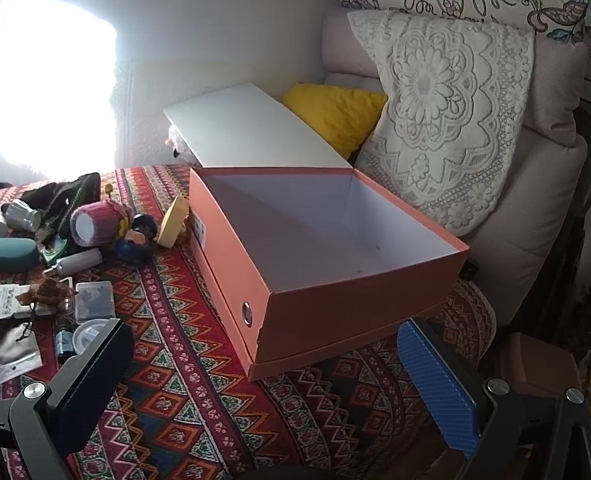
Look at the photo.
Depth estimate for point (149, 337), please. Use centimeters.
34.9 cm.
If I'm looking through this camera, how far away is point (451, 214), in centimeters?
69.1 cm.
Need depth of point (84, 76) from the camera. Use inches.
25.7 in.
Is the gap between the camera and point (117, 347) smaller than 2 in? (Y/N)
N.
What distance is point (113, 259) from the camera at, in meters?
0.455 m.
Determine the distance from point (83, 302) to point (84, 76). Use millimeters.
703 mm.
